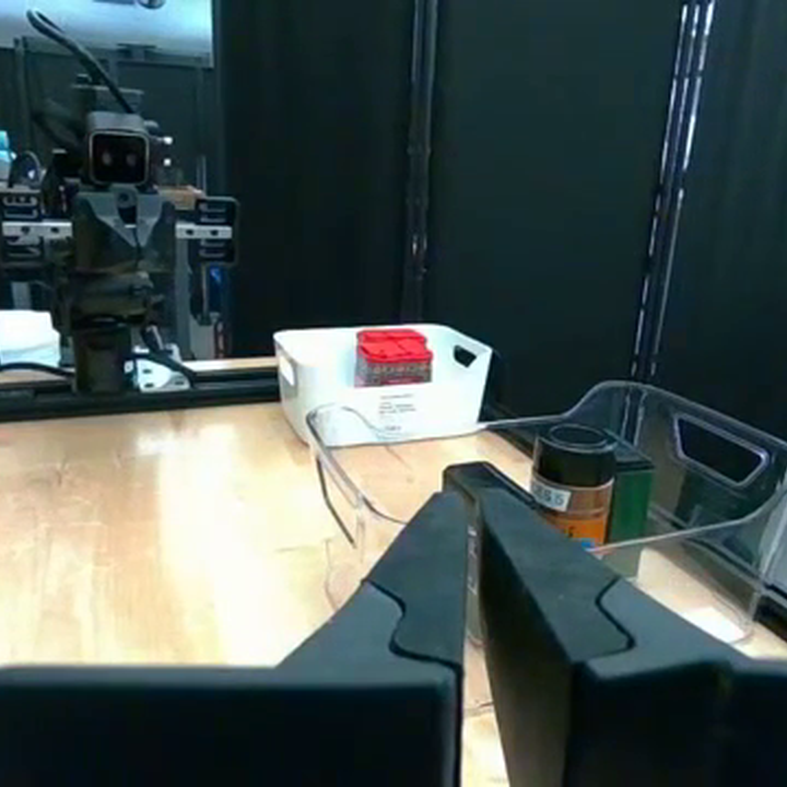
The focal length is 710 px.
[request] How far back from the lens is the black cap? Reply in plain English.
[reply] In this image, the depth of the black cap is roughly 37.2 centimeters.
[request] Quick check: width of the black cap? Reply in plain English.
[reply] The black cap has a width of 4.1 centimeters.
